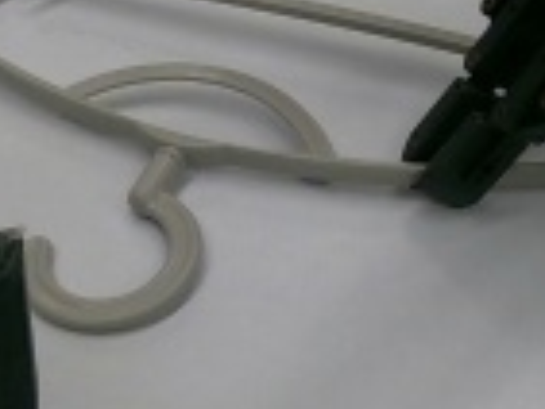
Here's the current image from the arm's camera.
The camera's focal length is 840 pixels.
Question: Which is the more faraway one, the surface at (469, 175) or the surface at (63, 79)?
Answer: The surface at (63, 79).

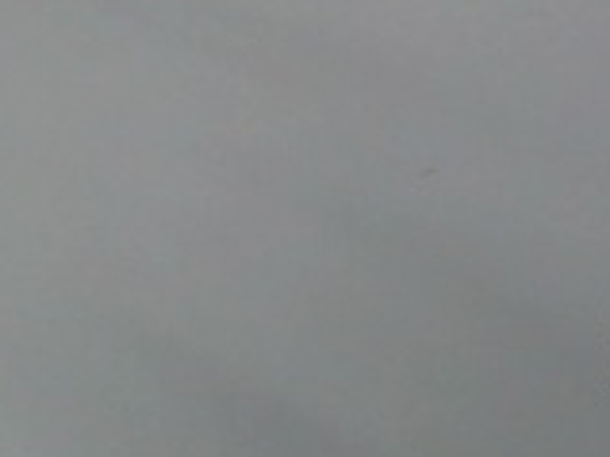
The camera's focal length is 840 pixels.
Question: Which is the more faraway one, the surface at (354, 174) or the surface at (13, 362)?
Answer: The surface at (354, 174).

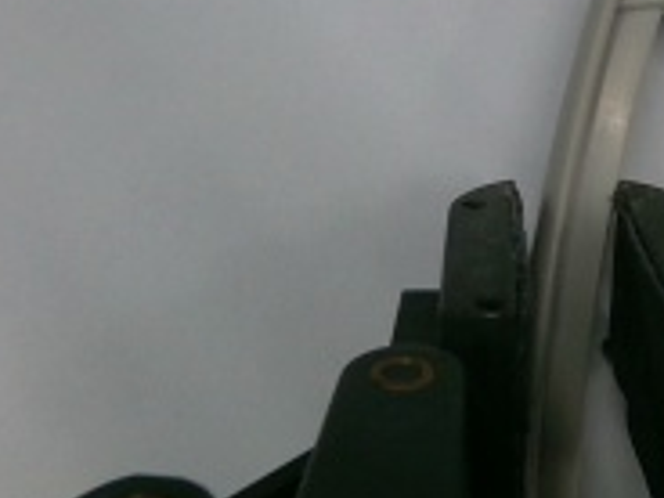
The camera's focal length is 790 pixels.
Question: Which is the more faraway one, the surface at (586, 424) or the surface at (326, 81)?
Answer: The surface at (326, 81).

